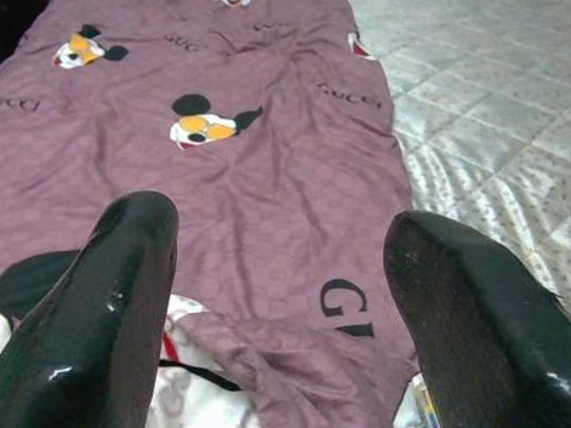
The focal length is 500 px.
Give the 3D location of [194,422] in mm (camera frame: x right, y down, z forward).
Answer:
(-64, 146, 348)

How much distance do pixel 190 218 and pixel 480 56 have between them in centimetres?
62.3

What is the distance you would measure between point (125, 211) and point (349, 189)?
0.49 metres

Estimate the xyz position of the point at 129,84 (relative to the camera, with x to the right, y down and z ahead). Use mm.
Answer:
(-244, -202, 749)

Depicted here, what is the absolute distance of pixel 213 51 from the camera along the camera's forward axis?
0.82 meters

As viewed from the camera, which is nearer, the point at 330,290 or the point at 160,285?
the point at 160,285

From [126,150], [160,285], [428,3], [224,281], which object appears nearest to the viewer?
[160,285]

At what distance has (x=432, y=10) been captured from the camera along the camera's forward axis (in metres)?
1.02

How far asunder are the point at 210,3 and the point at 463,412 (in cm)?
99.7

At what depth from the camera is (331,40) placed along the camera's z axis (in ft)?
2.77

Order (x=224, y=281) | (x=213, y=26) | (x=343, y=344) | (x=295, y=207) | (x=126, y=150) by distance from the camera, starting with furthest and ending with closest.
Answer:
(x=213, y=26)
(x=126, y=150)
(x=295, y=207)
(x=224, y=281)
(x=343, y=344)

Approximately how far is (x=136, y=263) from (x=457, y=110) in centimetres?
74.7

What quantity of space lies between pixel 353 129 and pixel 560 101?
13.65 inches

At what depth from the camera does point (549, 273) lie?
0.53 m

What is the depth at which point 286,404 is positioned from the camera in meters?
0.32

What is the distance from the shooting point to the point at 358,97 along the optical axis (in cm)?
73.8

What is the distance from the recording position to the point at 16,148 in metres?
0.63

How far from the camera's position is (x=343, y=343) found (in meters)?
0.41

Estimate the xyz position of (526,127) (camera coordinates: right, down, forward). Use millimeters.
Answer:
(341, -123, 720)

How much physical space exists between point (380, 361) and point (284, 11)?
2.406 ft

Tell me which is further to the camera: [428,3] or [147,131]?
[428,3]

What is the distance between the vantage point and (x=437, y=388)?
87 millimetres

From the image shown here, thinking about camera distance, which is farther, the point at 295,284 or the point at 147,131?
the point at 147,131
